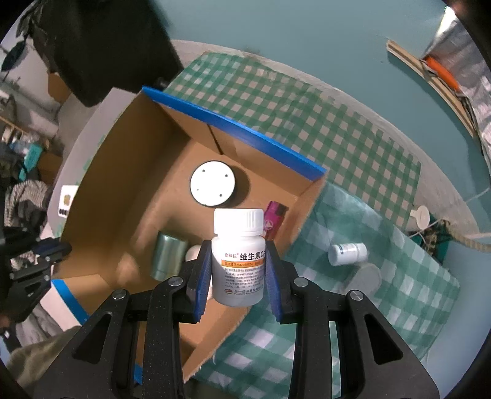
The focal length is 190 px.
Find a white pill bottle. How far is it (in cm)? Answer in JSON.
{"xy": [237, 245], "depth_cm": 9.4}
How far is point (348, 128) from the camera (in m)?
0.584
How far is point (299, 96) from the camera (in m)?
0.613
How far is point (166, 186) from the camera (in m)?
0.269
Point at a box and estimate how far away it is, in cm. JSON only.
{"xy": [133, 193], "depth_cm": 27.0}
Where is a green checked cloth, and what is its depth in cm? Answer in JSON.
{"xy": [256, 351], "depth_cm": 21.1}
